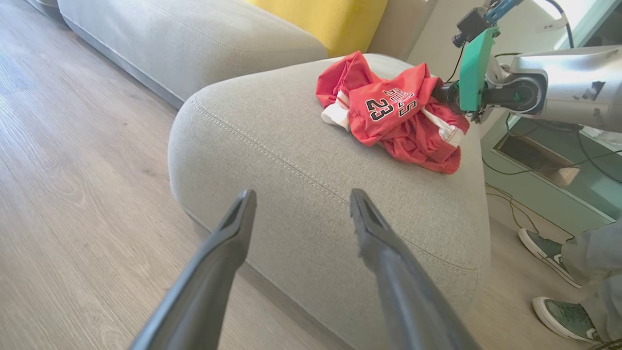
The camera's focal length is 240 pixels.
What's the 3D distance the grey seat at <272, 145> to point <69, 262>, in millimetres? A rough figure will do. Format: JSON -> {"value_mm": 465}
Camera distance of the grey seat at <272, 145>, in millimetres? A rough figure will do. Format: JSON -> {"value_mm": 334}
How long would a straight line from point <164, 246> to point <394, 25> be, in millimetres? A rough figure will do. Format: JSON -> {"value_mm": 1244}
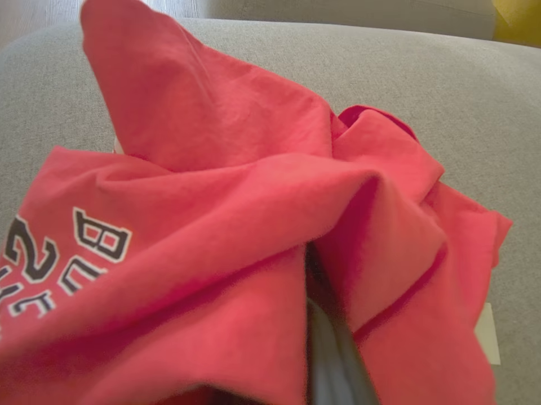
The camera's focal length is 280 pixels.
What's the 3D distance point <19, 61> to point <402, 19>, in millimetres? A rough figure will do. Format: JSON -> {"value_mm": 521}
Camera distance of point <519, 241>, in millimetres? A rough figure will do. Format: JSON -> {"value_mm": 218}
How long would a straight line from point <58, 87> to point <514, 212> be, in millimetres? A rough figure will do. Format: JSON -> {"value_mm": 397}
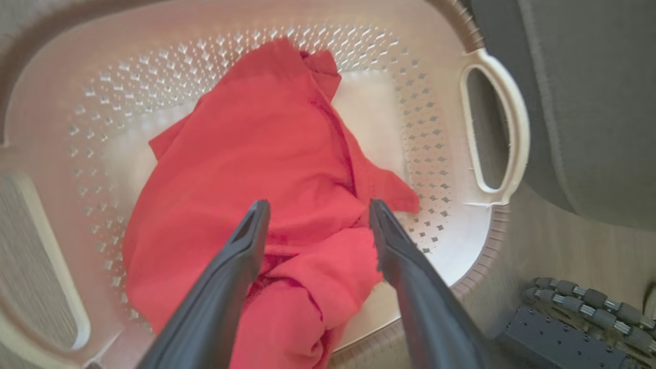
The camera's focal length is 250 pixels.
What's the 3D distance the clothing at <267, 168> to point <311, 356>, in millimetres? A rough figure will do. Format: JSON -> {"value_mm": 125}
Camera distance of the basket at <440, 153>, in millimetres? A rough figure will do. Format: JSON -> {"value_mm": 225}
How long would a straight line from point <96, 140> to the basket at <440, 153> be, in millimetres? A rough figure will do. Format: JSON -> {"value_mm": 259}
